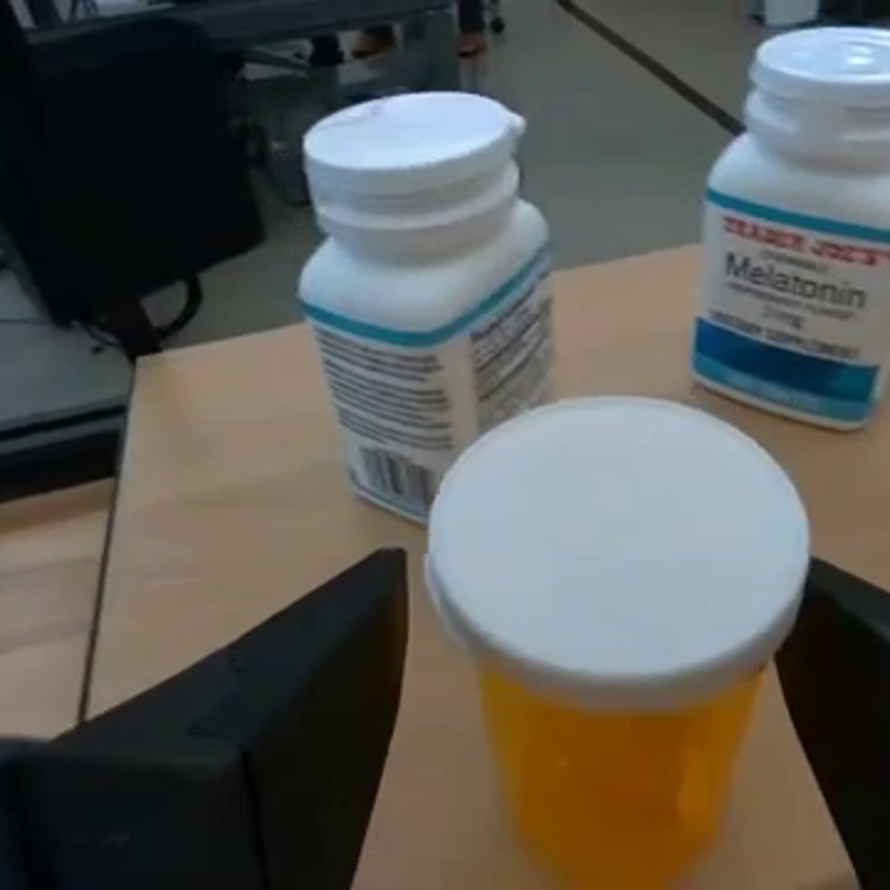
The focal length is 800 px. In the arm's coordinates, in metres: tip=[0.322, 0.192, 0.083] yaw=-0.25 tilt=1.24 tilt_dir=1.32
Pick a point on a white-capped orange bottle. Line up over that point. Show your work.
White-capped orange bottle: at (619, 621)
Where the gripper would land: (598, 592)
Error right in the image: about 0.000 m
Error up in the image: about -0.017 m
Image right, in the arm's axes = (cos(yaw), sin(yaw)) = (cos(-0.25), sin(-0.25)) = (0.969, -0.247)
Image up, in the arm's axes = (-sin(yaw), cos(yaw)) = (0.247, 0.969)
Move = error right * image right + error up * image up = 0.000 * (0.969, -0.247) + (-0.017) * (0.247, 0.969) = (-0.004, -0.016) m
Goal = tip + move = (0.322, 0.192) + (-0.004, -0.016) = (0.318, 0.176) m
Length of the move = sqrt((-0.004)^2 + (-0.016)^2) = 0.016 m
Already lined up (within 0.02 m)? 0.016 < 0.02, so yes
